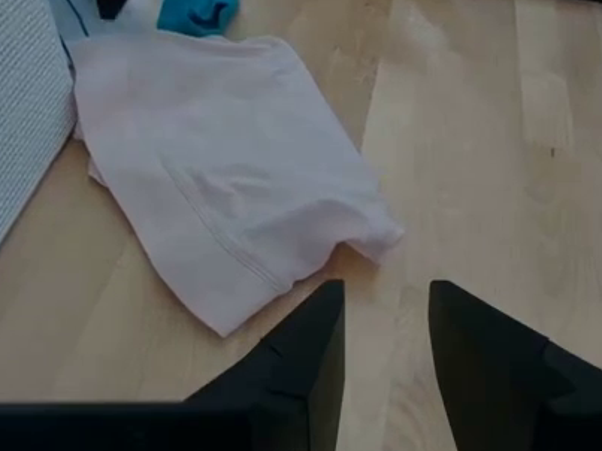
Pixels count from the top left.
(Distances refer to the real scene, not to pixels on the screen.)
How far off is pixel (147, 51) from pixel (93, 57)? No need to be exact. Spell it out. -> four centimetres
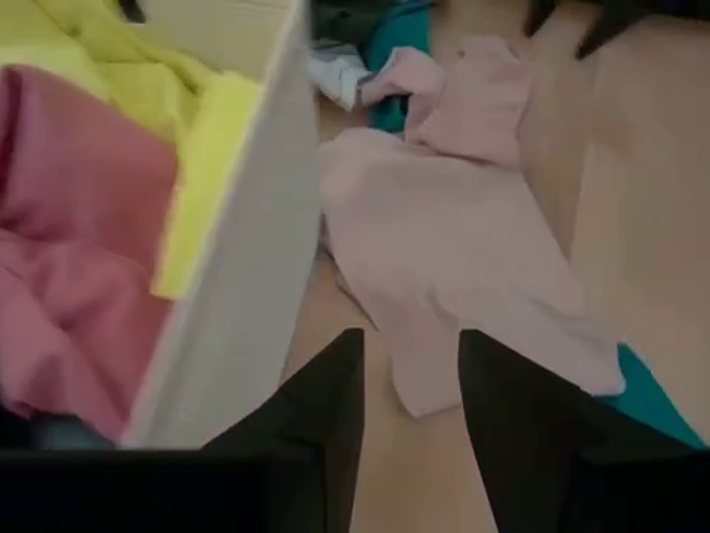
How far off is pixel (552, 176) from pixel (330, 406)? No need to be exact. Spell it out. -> forty centimetres
